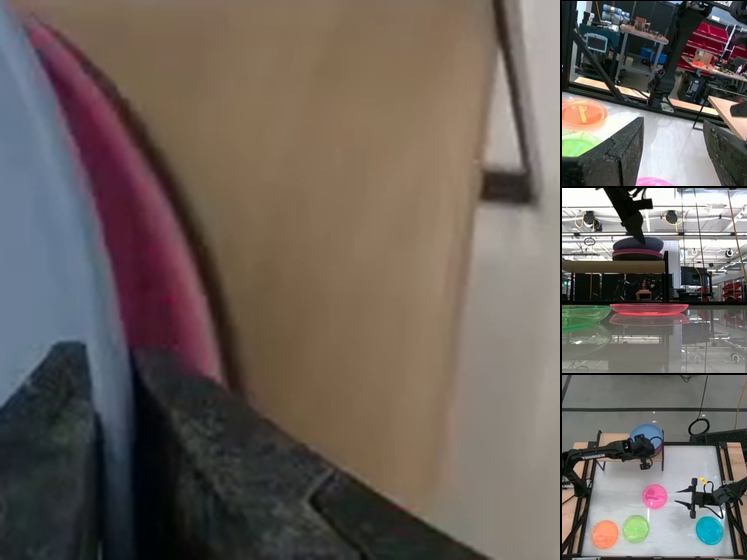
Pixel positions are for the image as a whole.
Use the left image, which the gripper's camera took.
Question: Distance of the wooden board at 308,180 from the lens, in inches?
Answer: It's 6.6 inches away.

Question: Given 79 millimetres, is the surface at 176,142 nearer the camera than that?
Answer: Nope

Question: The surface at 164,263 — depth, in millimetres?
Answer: I'd say 138 millimetres.

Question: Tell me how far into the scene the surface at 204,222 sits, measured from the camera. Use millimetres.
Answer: Roughly 172 millimetres from the viewpoint.

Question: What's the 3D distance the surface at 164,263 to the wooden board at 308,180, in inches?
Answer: Just about 1.5 inches.

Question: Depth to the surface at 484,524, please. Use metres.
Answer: It's 0.304 metres away.

